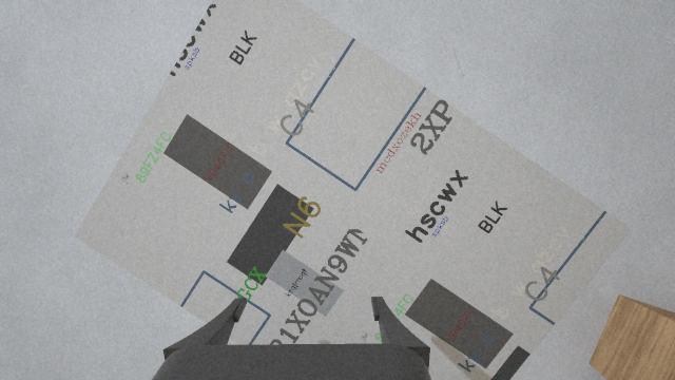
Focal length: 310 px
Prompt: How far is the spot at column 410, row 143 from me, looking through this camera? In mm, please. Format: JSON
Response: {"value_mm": 198}

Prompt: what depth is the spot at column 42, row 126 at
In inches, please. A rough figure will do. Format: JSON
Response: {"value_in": 8}

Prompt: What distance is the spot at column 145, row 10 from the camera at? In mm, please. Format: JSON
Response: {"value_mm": 197}

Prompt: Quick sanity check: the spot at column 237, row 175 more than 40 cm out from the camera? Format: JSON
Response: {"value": false}

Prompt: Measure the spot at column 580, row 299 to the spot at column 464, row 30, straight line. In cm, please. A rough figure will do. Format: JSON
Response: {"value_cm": 19}

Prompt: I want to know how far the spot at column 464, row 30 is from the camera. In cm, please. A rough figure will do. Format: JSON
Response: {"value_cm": 19}

